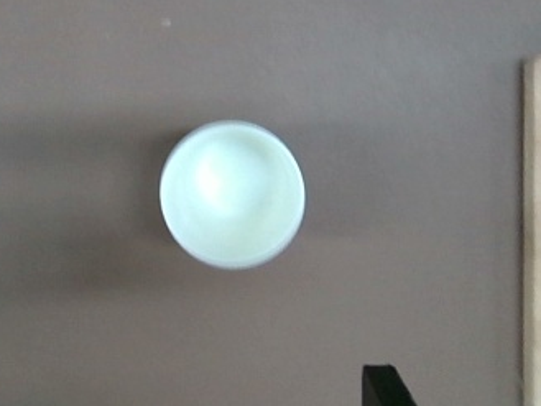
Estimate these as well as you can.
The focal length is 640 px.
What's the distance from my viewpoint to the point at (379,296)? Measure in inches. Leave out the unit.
16.9
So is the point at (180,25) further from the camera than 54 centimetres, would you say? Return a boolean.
false
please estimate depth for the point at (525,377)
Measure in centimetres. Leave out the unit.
43.6
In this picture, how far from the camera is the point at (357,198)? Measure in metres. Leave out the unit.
0.419
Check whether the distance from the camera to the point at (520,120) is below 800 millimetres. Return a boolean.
true
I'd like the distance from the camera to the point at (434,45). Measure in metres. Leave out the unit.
0.406
